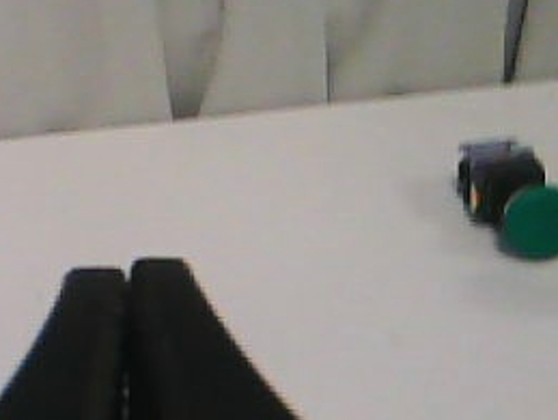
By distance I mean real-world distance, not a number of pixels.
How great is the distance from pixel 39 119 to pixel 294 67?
16.8cm

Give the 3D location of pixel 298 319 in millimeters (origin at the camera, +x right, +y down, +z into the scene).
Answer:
(8, 50, 502)

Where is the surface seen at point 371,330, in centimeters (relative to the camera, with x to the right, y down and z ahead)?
(4.1, 5.4, 49.6)

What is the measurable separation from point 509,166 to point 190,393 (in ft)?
1.60

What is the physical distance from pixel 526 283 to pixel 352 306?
0.09m

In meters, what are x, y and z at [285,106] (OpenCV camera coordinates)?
(0.005, -0.068, 0.703)

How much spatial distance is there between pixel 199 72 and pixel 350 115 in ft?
0.34

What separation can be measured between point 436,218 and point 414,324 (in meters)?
0.10

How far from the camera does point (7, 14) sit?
24.42 inches

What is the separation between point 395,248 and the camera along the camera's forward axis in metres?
0.56

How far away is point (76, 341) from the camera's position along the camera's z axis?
101 millimetres

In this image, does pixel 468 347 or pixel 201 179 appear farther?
pixel 201 179

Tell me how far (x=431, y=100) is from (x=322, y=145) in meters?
0.10

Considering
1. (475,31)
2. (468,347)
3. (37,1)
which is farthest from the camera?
(475,31)

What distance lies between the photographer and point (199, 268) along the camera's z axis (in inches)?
21.28

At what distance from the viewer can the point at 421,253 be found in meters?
0.56

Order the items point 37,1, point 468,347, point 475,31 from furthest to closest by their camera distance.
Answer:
point 475,31 → point 37,1 → point 468,347

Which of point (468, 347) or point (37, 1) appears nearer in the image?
point (468, 347)

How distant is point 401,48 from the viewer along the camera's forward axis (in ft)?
2.27

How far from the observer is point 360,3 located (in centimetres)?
67.5

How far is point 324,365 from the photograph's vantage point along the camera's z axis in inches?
18.64

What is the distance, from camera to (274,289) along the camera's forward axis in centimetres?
52.6
